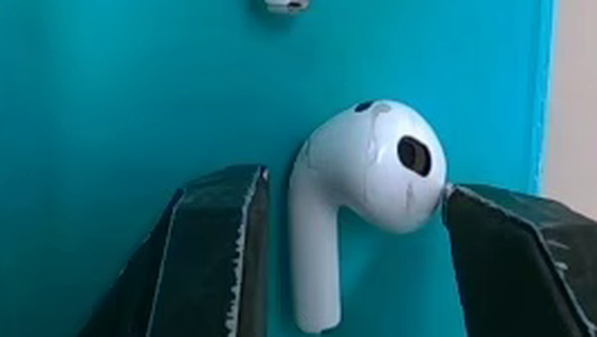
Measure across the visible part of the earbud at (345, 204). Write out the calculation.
Physical size ≈ 2.3 cm
Edge pixels: (290, 268), (422, 118)
Size in the image = √((422 − 290)² + (268 − 118)²) = 200 px
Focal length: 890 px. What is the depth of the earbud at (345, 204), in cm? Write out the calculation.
Distance from the camera = focal length × physical size / size in the image = 890 × 2.3 / 200 = 10.2 cm
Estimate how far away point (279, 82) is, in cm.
10.2
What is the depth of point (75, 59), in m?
0.088
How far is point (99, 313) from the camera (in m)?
0.070
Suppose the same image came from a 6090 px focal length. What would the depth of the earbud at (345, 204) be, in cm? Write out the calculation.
Distance from the camera = focal length × physical size / size in the image = 6090 × 2.3 / 200 = 70.0 cm
